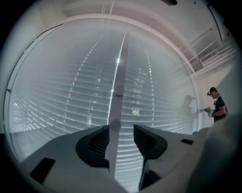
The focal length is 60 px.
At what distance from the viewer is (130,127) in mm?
192

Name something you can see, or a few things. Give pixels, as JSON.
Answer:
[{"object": "post", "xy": [120, 82]}, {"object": "blinds", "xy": [75, 98]}]
